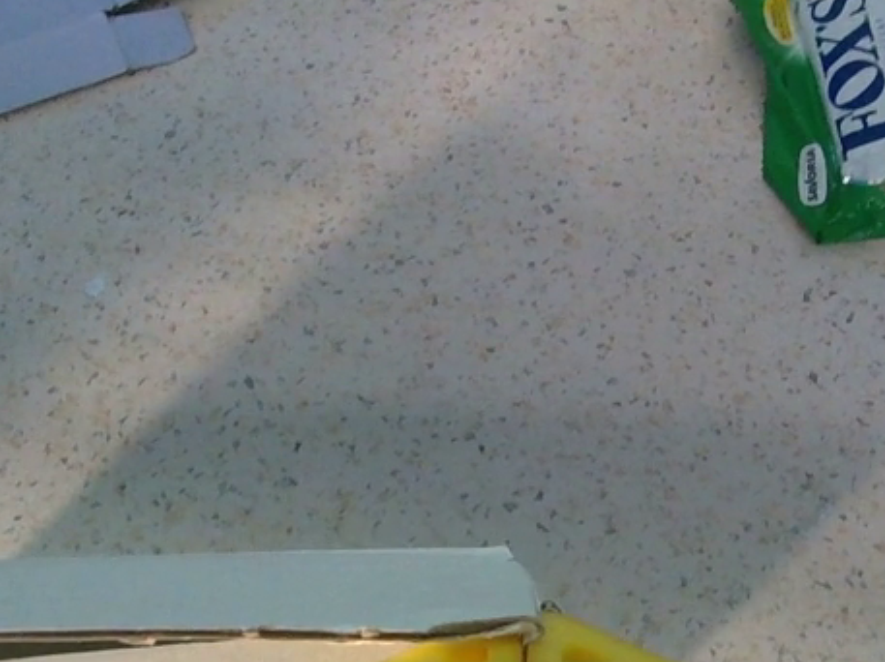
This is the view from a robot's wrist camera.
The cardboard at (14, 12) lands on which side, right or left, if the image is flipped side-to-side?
right
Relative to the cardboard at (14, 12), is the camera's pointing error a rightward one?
yes
